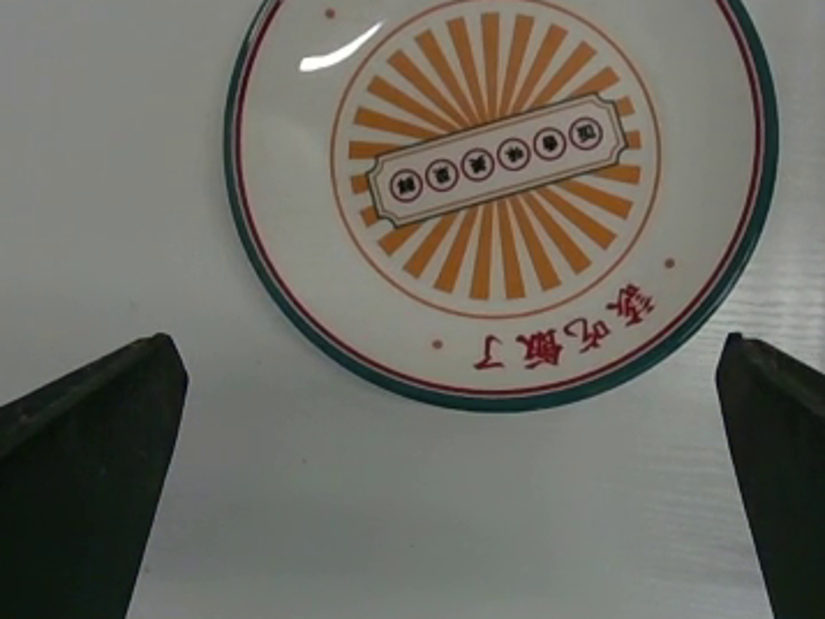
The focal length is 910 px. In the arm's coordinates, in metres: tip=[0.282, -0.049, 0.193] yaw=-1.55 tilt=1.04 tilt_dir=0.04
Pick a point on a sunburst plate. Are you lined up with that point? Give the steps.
Sunburst plate: at (498, 139)
Going straight down, the gripper lands at: (485, 377)
Gap right in the image ≈ 0.005 m
Gap up in the image ≈ 0.090 m
Image right, in the arm's axes = (cos(yaw), sin(yaw)) = (cos(-1.55), sin(-1.55)) = (0.021, -1.000)
Image up, in the arm's axes = (-sin(yaw), cos(yaw)) = (1.000, 0.021)
Move = gap right · image right + gap up · image up = 0.005 · (0.021, -1.000) + 0.090 · (1.000, 0.021) = (0.090, -0.003) m
Goal = tip + move = (0.282, -0.049) + (0.090, -0.003) = (0.372, -0.052) m
Length of the move = √(0.090² + (-0.003)²) = 0.090 m
Lined up (within 0.02 m)? 0.090 ≥ 0.02, so no
